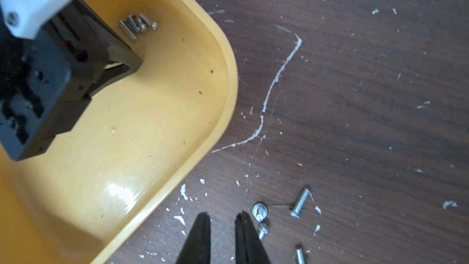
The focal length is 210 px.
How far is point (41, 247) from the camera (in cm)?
19.2
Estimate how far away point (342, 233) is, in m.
0.167
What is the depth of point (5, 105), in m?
0.095
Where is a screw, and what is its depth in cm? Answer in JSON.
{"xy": [304, 194], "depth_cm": 17.0}
